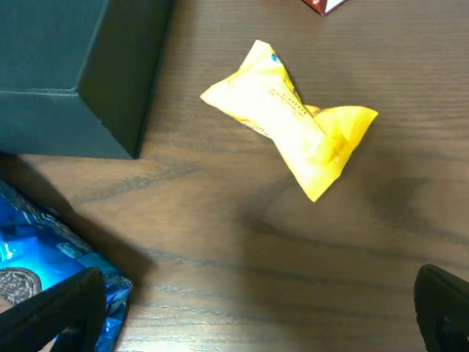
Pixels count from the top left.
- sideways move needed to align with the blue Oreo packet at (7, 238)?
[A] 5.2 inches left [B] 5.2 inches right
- [A] 5.2 inches left
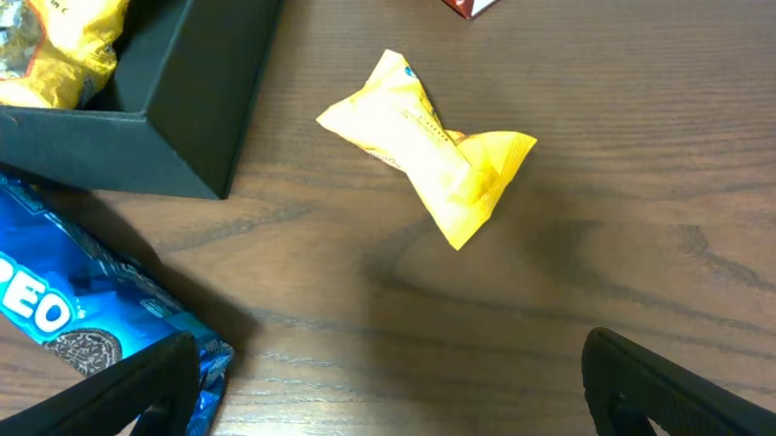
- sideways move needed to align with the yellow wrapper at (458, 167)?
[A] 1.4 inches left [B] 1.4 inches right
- [B] 1.4 inches right
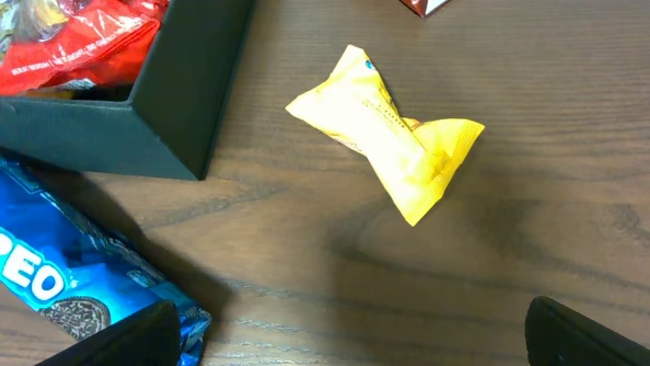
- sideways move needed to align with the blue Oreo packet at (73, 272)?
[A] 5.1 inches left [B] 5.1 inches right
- [A] 5.1 inches left
